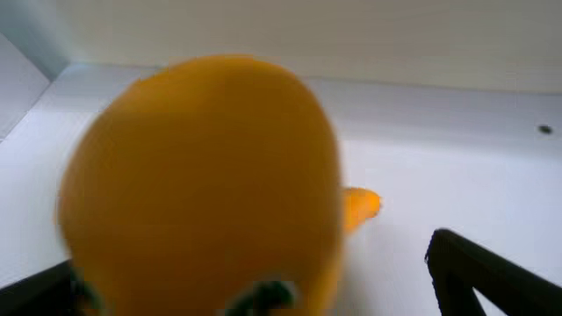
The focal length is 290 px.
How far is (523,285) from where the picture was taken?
0.212ft

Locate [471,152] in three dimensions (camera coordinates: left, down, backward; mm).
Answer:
(-131, -4, -188)

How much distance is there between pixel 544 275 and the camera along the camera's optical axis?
0.14m

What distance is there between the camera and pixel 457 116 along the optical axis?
20.6 cm

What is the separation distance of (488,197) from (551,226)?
3.1cm

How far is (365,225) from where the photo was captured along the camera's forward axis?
0.17 m

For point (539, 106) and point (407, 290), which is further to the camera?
point (539, 106)

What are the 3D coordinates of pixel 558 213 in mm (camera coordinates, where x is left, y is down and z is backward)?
(-161, 31, -161)

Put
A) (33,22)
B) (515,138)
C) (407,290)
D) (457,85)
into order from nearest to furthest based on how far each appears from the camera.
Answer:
1. (407,290)
2. (515,138)
3. (457,85)
4. (33,22)

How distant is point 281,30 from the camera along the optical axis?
0.21m

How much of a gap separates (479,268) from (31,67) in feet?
1.13

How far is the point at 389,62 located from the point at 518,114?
9.8 centimetres

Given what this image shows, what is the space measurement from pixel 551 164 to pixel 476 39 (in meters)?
0.09

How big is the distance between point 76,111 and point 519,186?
1.097ft

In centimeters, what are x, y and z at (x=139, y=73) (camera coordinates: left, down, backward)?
(12.8, -8.1, -26.7)

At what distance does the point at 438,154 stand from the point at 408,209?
48 millimetres

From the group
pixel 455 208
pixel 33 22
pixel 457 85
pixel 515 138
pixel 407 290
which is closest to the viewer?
pixel 407 290

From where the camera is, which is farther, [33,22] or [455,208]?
[33,22]

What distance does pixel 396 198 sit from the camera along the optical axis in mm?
174

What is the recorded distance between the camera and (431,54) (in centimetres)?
20.2

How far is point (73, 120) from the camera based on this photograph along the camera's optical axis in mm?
240

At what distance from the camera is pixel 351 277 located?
151 mm
